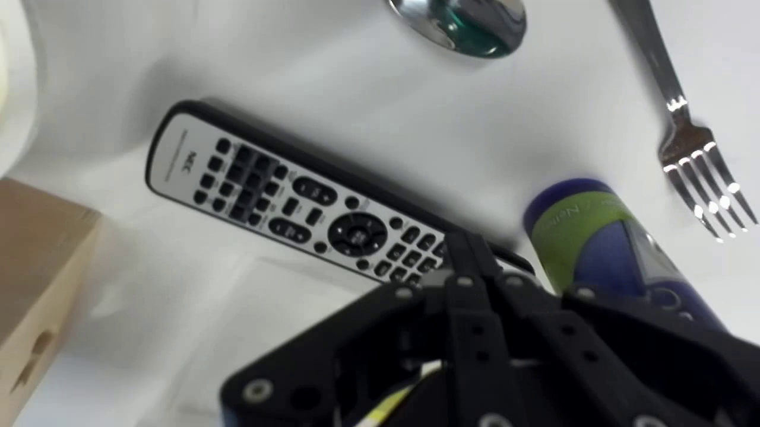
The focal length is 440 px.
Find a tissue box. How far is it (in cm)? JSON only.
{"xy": [48, 226], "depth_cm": 20.9}
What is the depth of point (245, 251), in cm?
25.1
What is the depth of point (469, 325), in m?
0.099
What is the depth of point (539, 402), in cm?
8.4
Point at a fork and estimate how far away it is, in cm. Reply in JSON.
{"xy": [690, 147], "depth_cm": 22.2}
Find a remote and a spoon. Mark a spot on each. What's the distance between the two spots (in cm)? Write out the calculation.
Remote: pixel (225, 169), depth ~ 19.5 cm
Spoon: pixel (476, 27), depth ~ 16.4 cm
Gap across the image ~ 11.7 cm
Depth gap = 19.5 - 16.4 = 3.1 cm
Straight-line distance = sqrt(gap across the image**2 + depth gap**2) = sqrt(11.7**2 + 3.1**2) = 12.1 cm
